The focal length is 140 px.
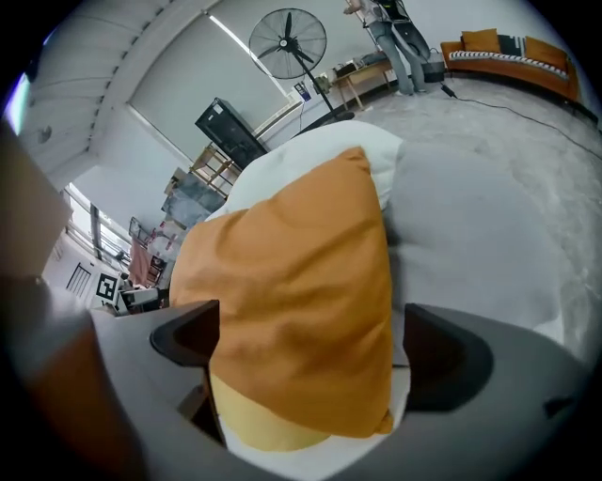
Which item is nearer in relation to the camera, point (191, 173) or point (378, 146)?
point (378, 146)

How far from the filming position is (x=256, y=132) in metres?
1.82

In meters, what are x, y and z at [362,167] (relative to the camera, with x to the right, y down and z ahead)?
(0.082, -0.099, 0.182)

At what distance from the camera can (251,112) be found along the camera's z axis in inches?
62.59

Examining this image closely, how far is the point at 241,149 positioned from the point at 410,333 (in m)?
1.94

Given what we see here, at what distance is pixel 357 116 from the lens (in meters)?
1.21

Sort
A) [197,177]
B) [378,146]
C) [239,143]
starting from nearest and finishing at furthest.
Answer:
[378,146], [239,143], [197,177]

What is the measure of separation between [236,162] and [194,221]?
106.8 centimetres

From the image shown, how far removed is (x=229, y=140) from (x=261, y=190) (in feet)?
5.29

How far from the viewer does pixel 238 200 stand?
0.36 m

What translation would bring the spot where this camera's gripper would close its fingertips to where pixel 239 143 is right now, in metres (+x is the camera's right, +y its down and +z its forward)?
(-0.750, -1.143, 1.273)

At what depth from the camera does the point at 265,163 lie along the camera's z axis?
0.33 metres

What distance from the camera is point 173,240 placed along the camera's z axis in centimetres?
189.8

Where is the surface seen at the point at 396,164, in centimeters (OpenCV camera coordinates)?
(13.0, -10.3, 16.8)

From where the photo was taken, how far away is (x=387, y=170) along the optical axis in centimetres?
17.9

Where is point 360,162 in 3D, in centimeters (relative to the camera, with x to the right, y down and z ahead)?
(8.1, -10.8, 18.4)

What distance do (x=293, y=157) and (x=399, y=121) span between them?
111.8 centimetres

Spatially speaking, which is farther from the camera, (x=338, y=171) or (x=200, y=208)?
(x=200, y=208)

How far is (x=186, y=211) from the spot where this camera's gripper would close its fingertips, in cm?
229.0

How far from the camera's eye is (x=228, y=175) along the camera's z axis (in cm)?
181.2

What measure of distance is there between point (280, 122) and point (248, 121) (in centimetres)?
52.1

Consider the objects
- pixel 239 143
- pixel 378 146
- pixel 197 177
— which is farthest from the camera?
pixel 197 177

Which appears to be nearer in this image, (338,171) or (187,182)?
(338,171)

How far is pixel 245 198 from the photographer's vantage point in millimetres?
344

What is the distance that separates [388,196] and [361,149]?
8.4cm

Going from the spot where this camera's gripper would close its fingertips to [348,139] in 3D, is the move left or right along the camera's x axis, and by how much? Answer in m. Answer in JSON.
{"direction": "right", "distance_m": 0.080}
